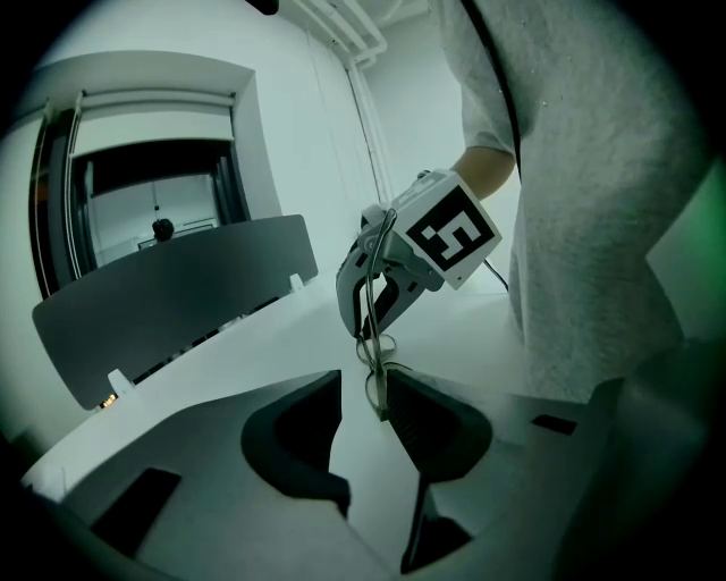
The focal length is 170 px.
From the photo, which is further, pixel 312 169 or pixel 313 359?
pixel 312 169

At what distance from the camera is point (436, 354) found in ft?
0.629

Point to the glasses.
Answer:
(377, 387)

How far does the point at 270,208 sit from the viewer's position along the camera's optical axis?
2.025 ft

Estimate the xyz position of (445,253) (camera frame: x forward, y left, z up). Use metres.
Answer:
(0.137, -0.070, 0.030)

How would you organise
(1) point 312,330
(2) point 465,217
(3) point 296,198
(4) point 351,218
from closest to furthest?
(2) point 465,217 → (1) point 312,330 → (3) point 296,198 → (4) point 351,218

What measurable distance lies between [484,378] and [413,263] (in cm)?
13.9

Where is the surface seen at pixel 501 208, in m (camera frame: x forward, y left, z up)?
(1.219, -1.250, 0.730)

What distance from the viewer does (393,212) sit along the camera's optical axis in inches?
5.30

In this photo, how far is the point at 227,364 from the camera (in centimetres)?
24.3

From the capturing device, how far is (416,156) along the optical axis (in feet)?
4.408

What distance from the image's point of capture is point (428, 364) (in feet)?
0.590

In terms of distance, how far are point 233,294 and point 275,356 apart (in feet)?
0.878

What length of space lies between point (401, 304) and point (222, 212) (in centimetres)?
97.8

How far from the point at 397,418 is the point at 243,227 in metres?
0.543

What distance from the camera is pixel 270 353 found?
261mm

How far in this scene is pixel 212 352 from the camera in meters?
0.288

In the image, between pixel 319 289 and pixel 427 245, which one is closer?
pixel 427 245
